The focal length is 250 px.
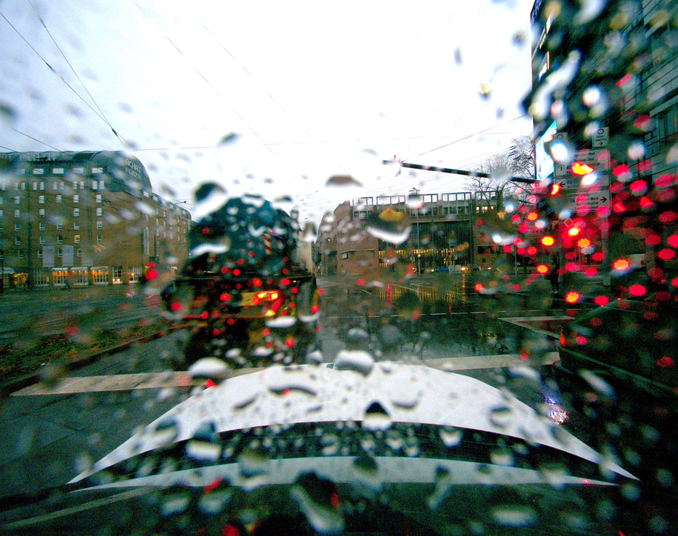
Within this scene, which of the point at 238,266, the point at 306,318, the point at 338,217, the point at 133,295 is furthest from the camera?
the point at 338,217

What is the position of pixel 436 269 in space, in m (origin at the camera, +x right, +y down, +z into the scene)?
(17.04, 0.50, 46.64)

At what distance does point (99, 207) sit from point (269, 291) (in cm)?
6961

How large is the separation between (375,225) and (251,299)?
206 feet

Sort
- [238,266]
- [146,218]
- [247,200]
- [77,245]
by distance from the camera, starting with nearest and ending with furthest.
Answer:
[247,200], [238,266], [77,245], [146,218]

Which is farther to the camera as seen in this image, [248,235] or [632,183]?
[632,183]

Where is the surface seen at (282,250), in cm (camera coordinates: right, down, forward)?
(-153, -40, 632)

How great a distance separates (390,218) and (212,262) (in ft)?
209

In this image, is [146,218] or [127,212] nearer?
[127,212]

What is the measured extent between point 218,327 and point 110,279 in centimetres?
6599

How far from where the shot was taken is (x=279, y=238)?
21.3ft

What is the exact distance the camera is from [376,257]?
6641 cm

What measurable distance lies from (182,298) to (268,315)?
1.99 meters

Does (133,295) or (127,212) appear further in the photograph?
(127,212)

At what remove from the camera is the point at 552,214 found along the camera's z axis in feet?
41.0

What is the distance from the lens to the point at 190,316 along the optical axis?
5327 mm

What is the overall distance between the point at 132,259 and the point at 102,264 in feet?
16.5

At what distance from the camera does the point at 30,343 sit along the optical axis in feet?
20.1

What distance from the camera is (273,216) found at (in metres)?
6.40

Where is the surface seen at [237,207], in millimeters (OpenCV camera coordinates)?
(-2513, -1368, 5978)

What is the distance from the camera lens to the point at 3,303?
360 cm

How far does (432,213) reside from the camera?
65636mm

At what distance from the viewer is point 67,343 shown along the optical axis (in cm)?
565
